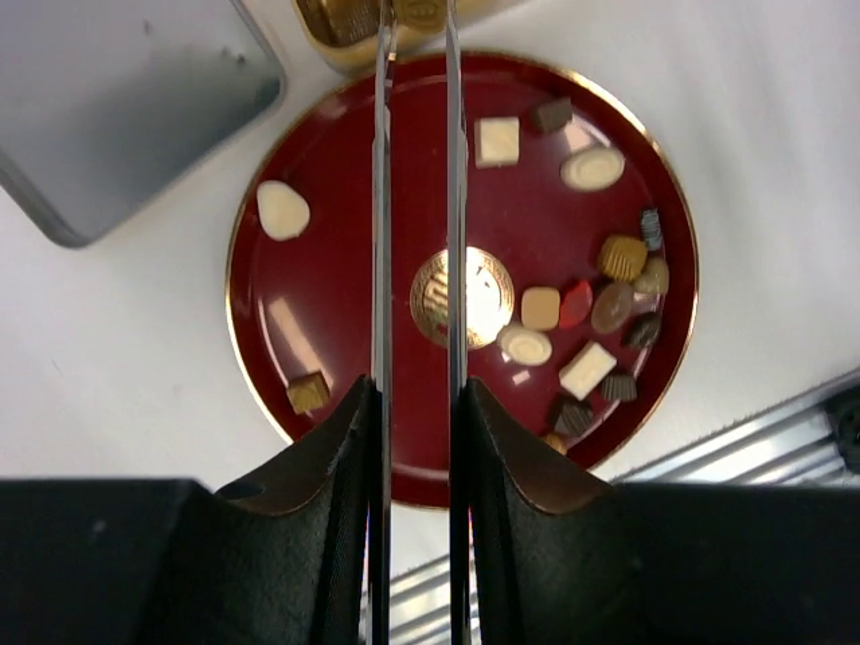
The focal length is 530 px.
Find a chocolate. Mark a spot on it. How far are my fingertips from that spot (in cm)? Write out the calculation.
Where the fingertips would meet: pixel (419, 390), depth ≈ 14.9 cm
Chocolate: pixel (642, 332), depth ≈ 35.8 cm
Ahead = object depth − fingertip depth = 35.8 − 14.9 = 20.9 cm
Right of the fingertips ≈ 14.7 cm
Down from the fingertips ≈ -1.3 cm
Total distance = √(ahead² + right² + down²) = √(20.9² + 14.7² + (-1.3)²) = 25.6 cm
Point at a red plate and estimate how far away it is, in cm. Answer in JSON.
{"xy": [297, 292], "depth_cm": 35.4}
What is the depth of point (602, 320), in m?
0.346
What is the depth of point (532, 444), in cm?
9.5
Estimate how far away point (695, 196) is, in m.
0.347
